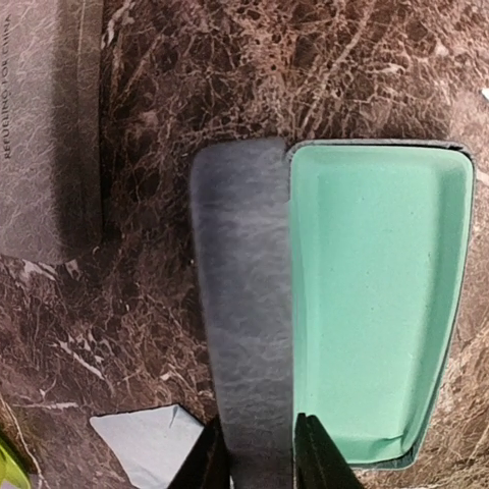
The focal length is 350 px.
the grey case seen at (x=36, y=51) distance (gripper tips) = 16.1 centimeters
